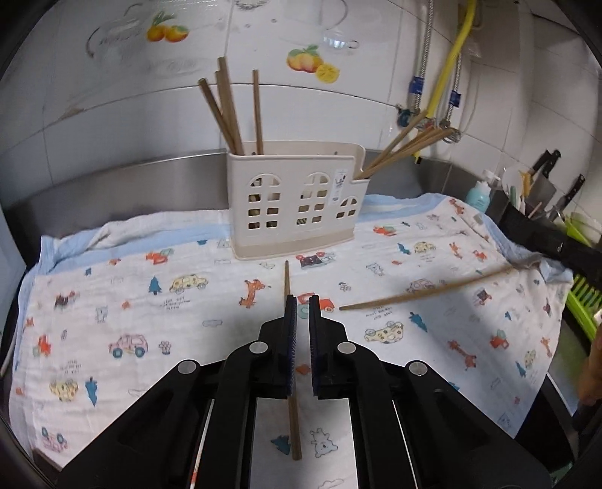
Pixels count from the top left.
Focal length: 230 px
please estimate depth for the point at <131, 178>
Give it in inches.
11 in.

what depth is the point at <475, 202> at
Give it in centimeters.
47 cm.

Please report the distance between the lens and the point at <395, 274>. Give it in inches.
12 in.

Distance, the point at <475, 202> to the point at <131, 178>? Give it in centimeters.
73 cm.

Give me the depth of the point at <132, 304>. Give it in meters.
0.21 m.

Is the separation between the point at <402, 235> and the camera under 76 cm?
Yes.

